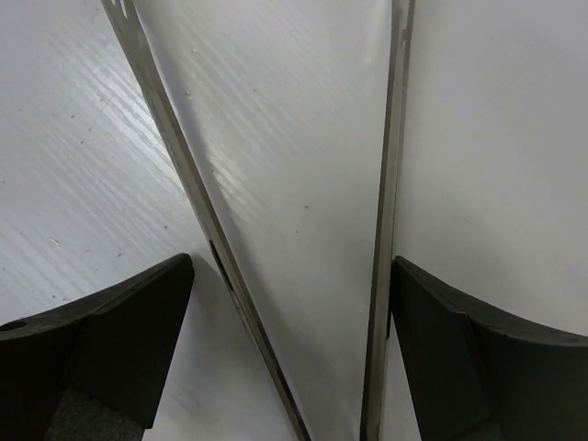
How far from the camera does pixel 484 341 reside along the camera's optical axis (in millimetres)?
70

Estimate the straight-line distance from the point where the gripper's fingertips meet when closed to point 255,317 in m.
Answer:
0.027

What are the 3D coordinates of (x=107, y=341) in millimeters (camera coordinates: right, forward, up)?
(-48, 87, -30)

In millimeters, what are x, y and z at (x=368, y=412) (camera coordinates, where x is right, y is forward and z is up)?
(29, 155, -85)

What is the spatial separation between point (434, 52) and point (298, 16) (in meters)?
0.060

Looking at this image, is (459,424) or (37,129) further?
(37,129)

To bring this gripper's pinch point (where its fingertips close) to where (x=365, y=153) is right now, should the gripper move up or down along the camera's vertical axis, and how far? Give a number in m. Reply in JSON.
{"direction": "up", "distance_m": 0.046}

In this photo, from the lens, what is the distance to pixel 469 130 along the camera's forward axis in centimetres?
15.5

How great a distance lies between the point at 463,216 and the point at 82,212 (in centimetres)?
16.2

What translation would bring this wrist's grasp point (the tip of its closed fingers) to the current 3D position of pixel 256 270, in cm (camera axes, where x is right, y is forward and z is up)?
(-1.3, 0.3, -0.3)

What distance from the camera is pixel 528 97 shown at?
0.155 metres

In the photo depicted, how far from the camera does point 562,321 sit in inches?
6.19

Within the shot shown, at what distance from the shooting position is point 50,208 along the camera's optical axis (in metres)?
0.149

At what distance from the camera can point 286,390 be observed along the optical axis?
6.05 inches

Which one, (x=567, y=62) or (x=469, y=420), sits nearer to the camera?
(x=469, y=420)

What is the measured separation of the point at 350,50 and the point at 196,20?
66mm

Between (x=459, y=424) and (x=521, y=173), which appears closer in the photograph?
(x=459, y=424)

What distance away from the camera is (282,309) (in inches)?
6.02

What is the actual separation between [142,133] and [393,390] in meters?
0.153

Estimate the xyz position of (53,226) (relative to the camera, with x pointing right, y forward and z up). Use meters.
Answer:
(-0.104, 0.149, -0.004)

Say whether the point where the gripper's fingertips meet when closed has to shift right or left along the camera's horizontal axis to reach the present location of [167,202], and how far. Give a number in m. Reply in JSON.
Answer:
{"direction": "left", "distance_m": 0.051}

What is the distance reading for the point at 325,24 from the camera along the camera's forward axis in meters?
0.152

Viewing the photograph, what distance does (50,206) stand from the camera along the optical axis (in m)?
0.149

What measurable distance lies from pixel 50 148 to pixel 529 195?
20.6 cm

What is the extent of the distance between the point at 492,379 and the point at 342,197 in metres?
0.096
